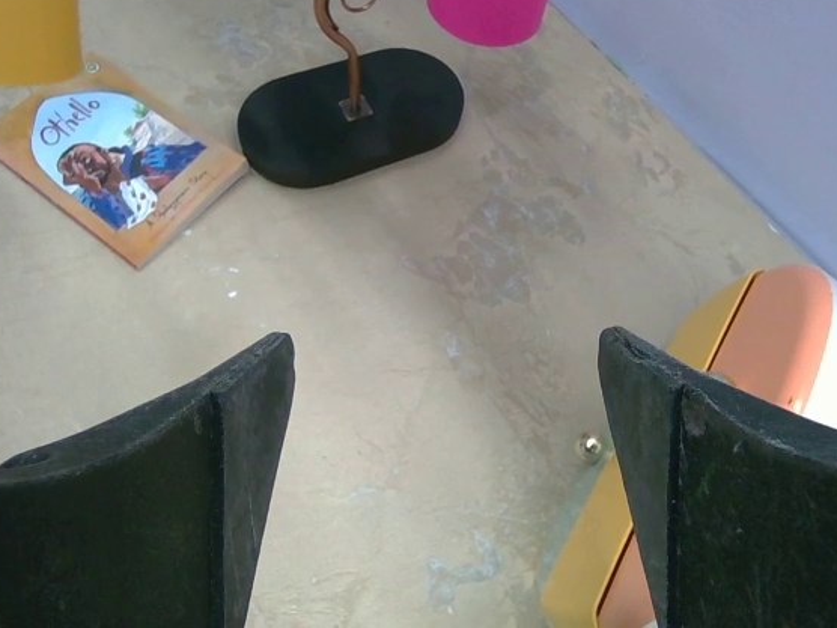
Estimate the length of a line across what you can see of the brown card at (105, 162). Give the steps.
Actual span ≈ 13.3 cm
Edges: (67, 211), (156, 98)
Span in the image = sqrt((156 - 67)^2 + (211 - 98)^2) = 144 px
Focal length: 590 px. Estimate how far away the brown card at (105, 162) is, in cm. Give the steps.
Depth = focal length * actual span / span in the image = 590 * 13.3 / 144 = 54.5 cm
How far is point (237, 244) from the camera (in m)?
0.50
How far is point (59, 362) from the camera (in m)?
0.44
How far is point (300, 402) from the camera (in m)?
0.45
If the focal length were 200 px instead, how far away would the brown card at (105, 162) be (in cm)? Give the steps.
Depth = focal length * actual span / span in the image = 200 * 13.3 / 144 = 18.5 cm
